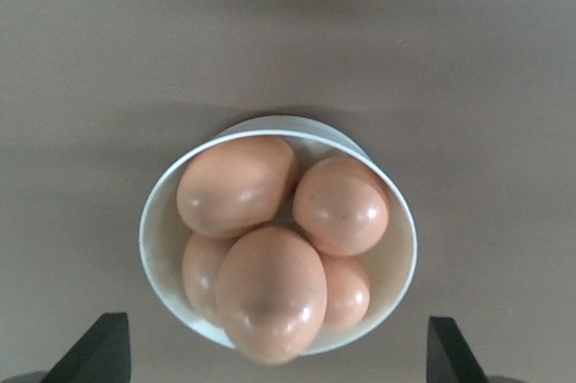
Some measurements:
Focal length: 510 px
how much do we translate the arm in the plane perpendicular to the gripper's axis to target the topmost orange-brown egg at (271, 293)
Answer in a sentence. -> Aiming the tool tip at the topmost orange-brown egg at (271, 293) without moving forward requires 6mm left and 0mm up.
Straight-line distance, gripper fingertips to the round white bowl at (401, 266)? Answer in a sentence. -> From the fingertips, the distance to the round white bowl at (401, 266) comes to 79mm.
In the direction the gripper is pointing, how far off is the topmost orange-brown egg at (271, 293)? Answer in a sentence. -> Measured along the approach axis, the fingertips are short of the topmost orange-brown egg at (271, 293) by 28mm.
